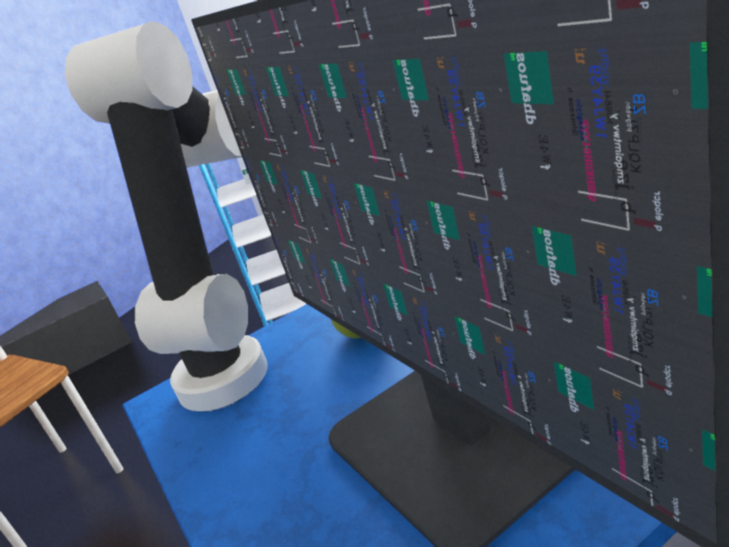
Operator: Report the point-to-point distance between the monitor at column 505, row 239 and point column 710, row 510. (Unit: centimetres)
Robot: 18.5 cm
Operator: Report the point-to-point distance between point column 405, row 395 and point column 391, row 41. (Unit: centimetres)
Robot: 39.8 cm
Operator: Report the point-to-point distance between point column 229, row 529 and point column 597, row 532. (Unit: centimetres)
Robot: 32.5 cm
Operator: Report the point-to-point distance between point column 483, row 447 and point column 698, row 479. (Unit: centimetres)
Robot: 25.2 cm
